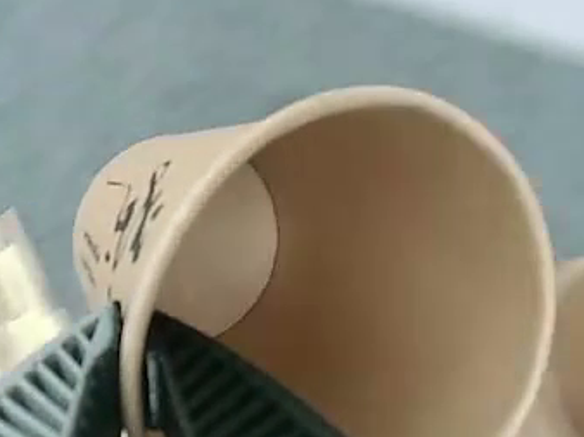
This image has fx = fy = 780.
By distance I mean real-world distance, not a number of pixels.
[INFO] Euclidean point 75,418–point 170,83: 35 centimeters
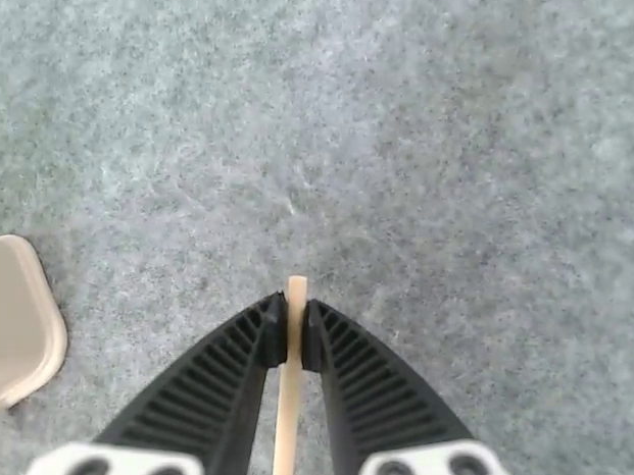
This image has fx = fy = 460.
[INFO] Euclidean point 317,97–point 216,459: 15 centimeters
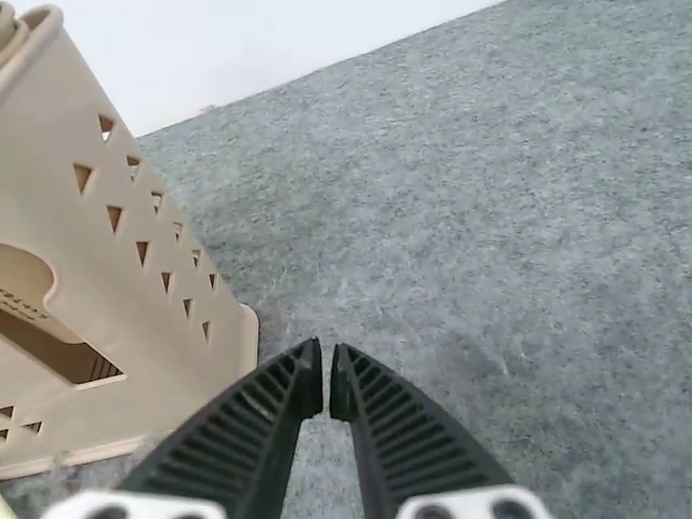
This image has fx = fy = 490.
[INFO] Euclidean the basket wall located at 98,270–point 54,465: 15 centimeters
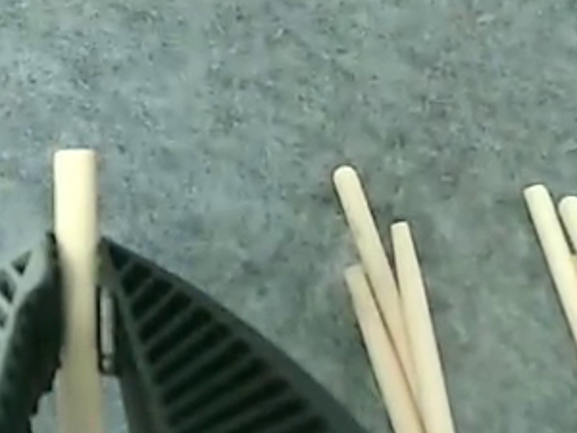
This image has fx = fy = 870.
[INFO] Euclidean the single wooden chopstick located at 75,187–point 75,20: 8 centimeters
